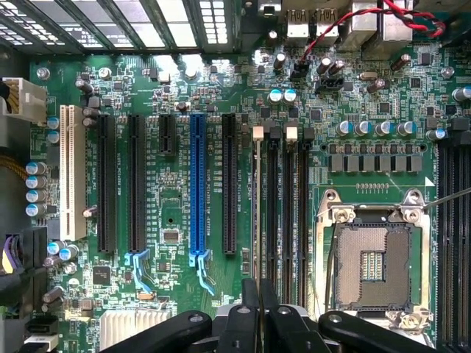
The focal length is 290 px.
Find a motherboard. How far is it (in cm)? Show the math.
Location: (200, 173)
Edges: (38, 201), (437, 193)
Span in the image = √((437 - 38)² + (201 - 193)²) = 399 px
True span ≈ 26.7 cm
Distance from the camera = focal length × true span / span in the image = 290 × 26.7 / 399 = 19.4 cm
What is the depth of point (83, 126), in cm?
18.9
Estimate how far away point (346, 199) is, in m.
0.193
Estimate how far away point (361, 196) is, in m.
0.193
